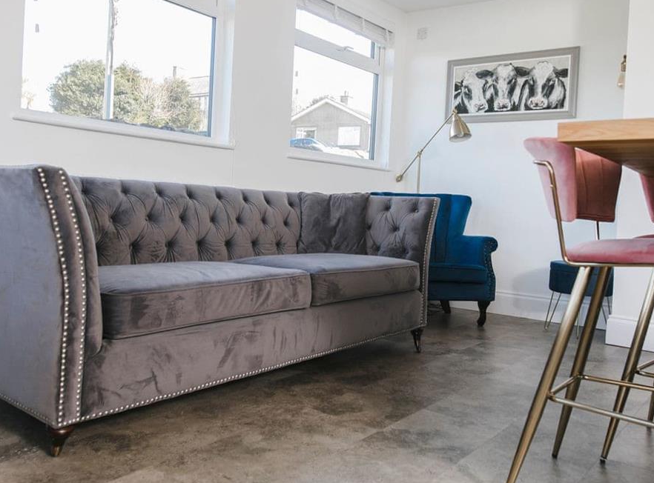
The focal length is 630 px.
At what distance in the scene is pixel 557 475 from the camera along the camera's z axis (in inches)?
67.6

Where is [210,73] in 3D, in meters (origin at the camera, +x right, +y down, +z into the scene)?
(-0.68, -0.99, 3.71)

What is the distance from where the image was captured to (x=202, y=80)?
366 cm

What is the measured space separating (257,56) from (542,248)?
2.44 m

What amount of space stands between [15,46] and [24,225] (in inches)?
50.7

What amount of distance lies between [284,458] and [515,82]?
3.74 metres

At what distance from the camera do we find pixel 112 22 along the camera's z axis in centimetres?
314

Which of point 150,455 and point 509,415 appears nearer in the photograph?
point 150,455

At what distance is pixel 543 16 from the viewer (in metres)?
4.56

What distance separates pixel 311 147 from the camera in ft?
14.9

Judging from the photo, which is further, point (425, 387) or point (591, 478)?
point (425, 387)

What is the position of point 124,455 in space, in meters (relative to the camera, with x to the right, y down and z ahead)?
(-0.56, 0.59, 1.76)

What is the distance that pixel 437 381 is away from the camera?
8.78ft

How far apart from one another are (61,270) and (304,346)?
3.64ft

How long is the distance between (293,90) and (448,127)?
1.40 meters

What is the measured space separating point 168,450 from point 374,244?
72.2 inches

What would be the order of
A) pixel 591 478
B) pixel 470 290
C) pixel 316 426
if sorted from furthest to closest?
pixel 470 290, pixel 316 426, pixel 591 478

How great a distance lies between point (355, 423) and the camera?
210cm

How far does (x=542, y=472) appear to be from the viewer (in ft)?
5.69

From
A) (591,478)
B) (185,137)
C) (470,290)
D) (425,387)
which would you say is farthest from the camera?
(470,290)

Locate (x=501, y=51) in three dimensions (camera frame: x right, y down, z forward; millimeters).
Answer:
(1326, -1444, 4757)

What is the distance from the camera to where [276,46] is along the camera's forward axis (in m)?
3.99

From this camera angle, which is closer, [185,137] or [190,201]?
[190,201]
